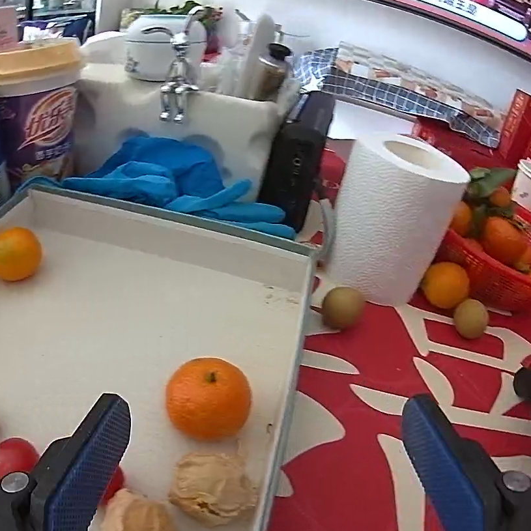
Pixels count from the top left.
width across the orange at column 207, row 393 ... 35 mm
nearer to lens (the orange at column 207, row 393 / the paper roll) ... the orange
